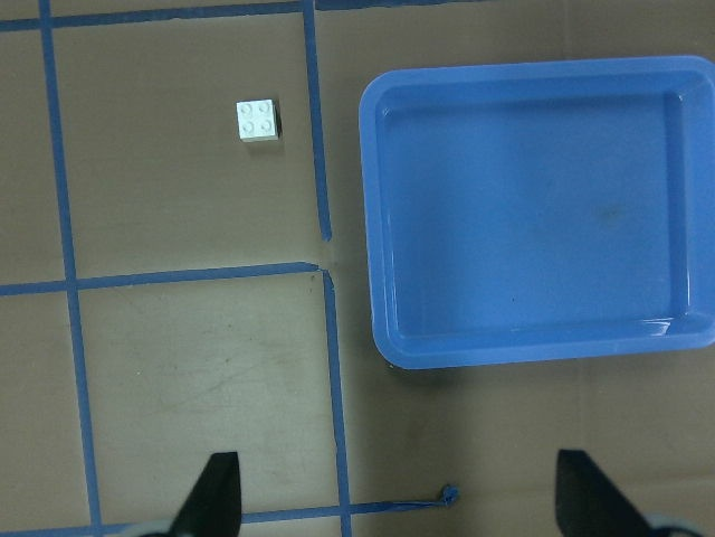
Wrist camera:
How far does the camera sit from the spot at (x=446, y=339), in millimetres? No need to be exact. Roughly 493 millimeters.
Guess how far the spot at (x=530, y=241) is from the lens. Measure in millimetres. No need to be exact. It's roughly 494 millimeters from the lens.
How far does the spot at (x=80, y=363) lie from the point of view of this shot, in millimetres? No need to be exact. The camera is 496 millimeters from the spot at (x=80, y=363).
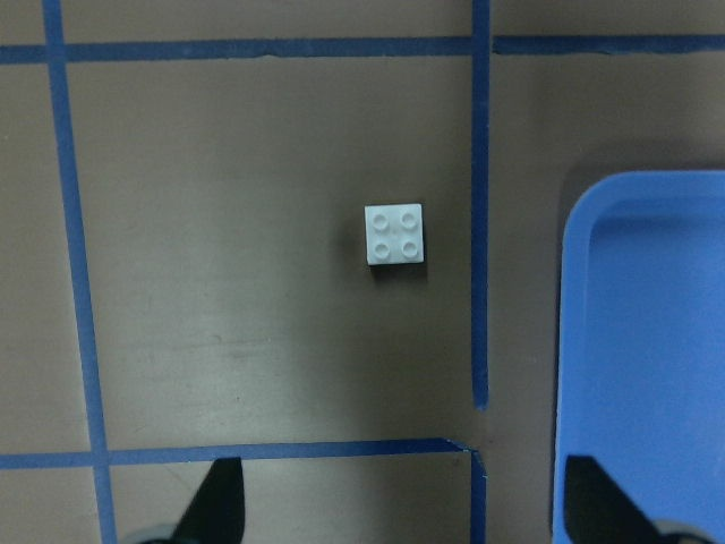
How far does the camera sit from the spot at (x=32, y=151), in millimetres? No need to be exact. Roughly 291 millimeters.
Guess how far the spot at (x=657, y=387) is from the lens. Measure in millimetres. No need to be exact. It's roughly 313 millimeters from the lens.
How far does the spot at (x=216, y=51) lie from the point of view of this shot, in millimetres? No need to be exact. The camera is 286 millimeters from the spot at (x=216, y=51).
